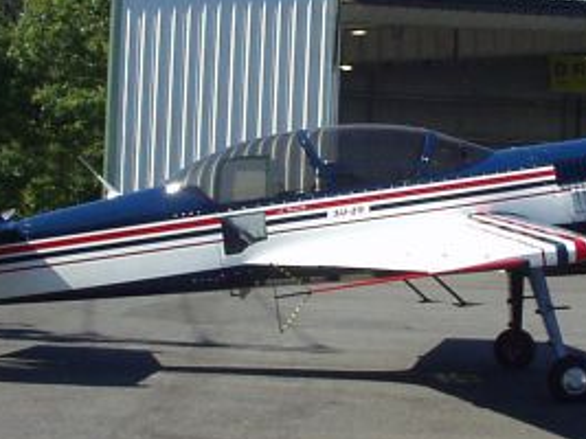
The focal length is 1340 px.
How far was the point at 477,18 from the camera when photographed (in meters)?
27.5

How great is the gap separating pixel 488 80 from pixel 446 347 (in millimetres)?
27370

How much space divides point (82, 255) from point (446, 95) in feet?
97.2

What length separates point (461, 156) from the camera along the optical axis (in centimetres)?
1197

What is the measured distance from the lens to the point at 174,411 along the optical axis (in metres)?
10.1

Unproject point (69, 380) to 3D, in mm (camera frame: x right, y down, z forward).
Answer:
(-1880, 1355, 11389)

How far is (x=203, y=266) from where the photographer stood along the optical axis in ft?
38.3

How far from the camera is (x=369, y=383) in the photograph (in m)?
11.7

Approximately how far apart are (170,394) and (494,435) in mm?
2806

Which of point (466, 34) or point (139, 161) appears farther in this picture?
point (466, 34)

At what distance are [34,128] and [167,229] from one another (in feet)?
130

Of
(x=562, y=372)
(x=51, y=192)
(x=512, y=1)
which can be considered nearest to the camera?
(x=562, y=372)

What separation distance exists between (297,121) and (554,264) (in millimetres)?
17137

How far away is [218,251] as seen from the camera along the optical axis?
38.2 feet

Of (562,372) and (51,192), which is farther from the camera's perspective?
(51,192)

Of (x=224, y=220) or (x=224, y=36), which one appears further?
(x=224, y=36)

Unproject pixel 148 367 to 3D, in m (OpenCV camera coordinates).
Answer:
(-1.32, 1.35, 12.32)

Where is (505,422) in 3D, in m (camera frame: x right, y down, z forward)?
(1.57, 1.50, 9.91)

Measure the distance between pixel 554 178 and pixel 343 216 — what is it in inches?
75.0

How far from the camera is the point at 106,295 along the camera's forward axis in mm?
11882

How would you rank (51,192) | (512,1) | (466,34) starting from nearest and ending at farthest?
(512,1)
(466,34)
(51,192)

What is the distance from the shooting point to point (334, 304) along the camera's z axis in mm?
19727

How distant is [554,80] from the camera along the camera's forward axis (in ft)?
121
